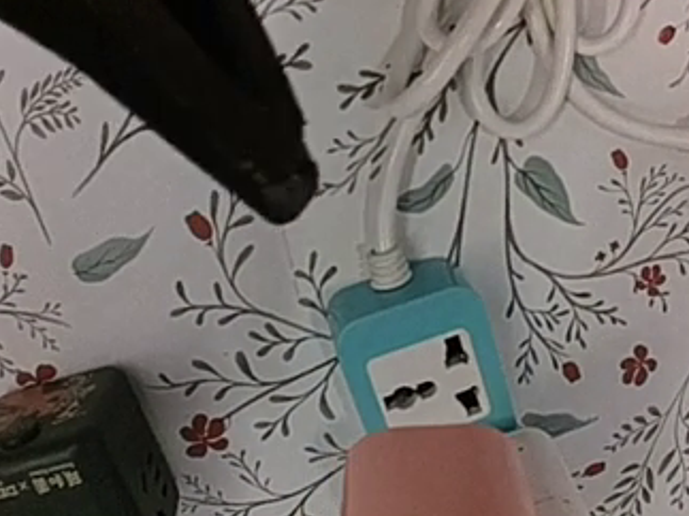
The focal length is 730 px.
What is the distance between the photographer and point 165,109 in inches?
3.16

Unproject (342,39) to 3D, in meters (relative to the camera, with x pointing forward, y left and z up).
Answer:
(0.227, 0.002, 0.070)

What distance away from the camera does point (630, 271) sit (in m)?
0.259

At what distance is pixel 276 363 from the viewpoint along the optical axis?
10.03 inches

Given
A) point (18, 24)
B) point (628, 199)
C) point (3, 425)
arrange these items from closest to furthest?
point (18, 24)
point (3, 425)
point (628, 199)

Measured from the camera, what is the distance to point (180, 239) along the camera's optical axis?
9.45 inches

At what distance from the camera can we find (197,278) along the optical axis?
0.244 metres

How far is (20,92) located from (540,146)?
0.583 feet

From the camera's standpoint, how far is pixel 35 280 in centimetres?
23.9

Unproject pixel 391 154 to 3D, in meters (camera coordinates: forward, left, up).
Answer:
(0.232, -0.015, 0.033)

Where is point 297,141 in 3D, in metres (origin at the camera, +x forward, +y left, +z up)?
(0.099, 0.007, 0.016)

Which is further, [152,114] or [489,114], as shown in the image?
[489,114]

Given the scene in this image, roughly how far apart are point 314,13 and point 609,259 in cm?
13.7

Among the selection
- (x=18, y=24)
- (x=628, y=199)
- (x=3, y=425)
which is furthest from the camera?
(x=628, y=199)

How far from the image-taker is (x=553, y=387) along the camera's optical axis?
0.881 ft

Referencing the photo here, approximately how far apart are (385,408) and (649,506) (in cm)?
15.0

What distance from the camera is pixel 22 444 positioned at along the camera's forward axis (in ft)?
0.656

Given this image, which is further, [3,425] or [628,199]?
[628,199]

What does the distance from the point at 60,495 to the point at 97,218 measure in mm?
90

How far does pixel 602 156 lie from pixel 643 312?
0.065m

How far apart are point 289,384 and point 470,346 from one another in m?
0.069

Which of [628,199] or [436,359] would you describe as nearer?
[436,359]

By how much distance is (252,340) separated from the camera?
0.825ft
